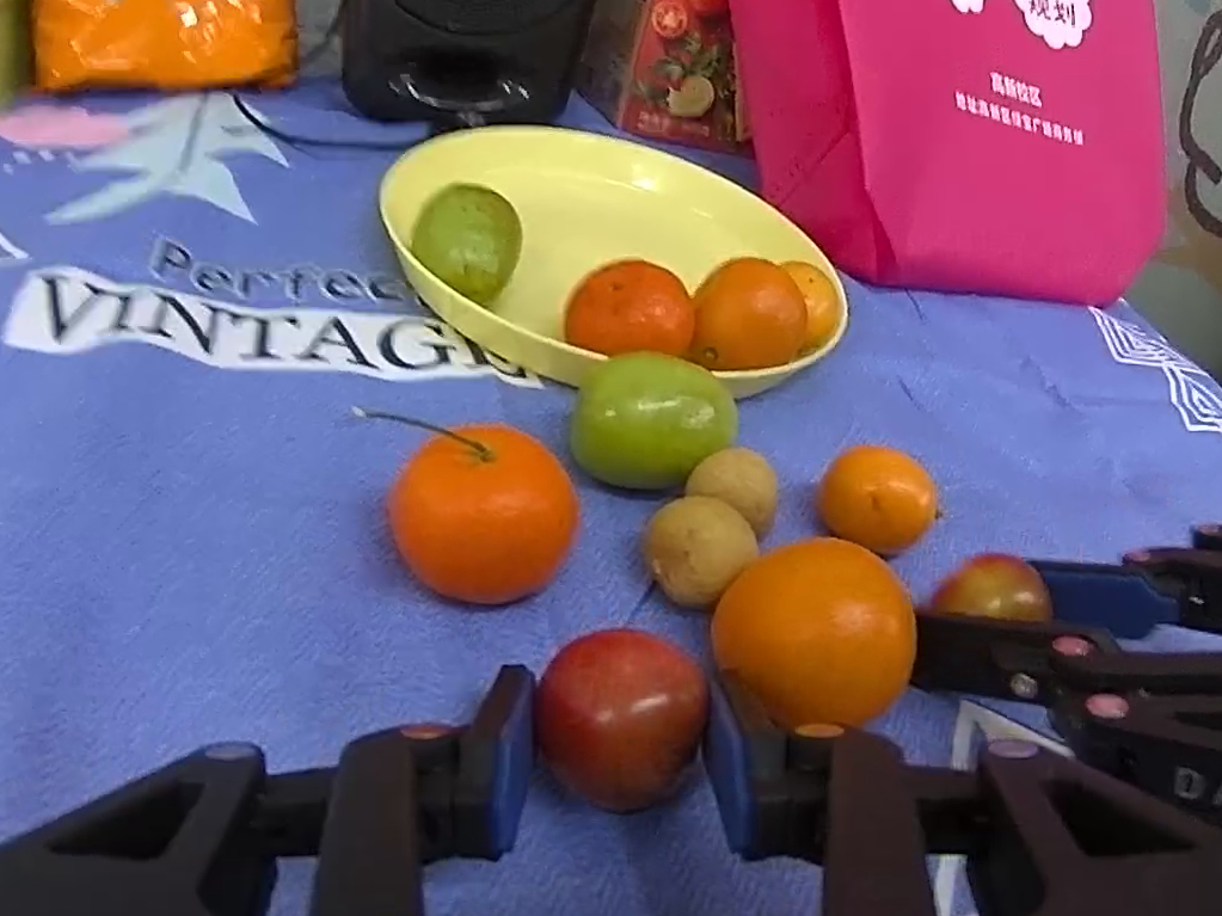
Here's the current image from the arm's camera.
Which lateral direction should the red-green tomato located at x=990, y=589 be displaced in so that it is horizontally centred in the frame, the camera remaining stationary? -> Left
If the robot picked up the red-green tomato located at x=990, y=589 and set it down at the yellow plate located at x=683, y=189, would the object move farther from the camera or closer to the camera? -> Farther
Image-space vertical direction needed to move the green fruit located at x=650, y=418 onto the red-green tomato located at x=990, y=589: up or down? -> Down
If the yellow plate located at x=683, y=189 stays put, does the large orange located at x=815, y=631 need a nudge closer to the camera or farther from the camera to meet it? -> Farther
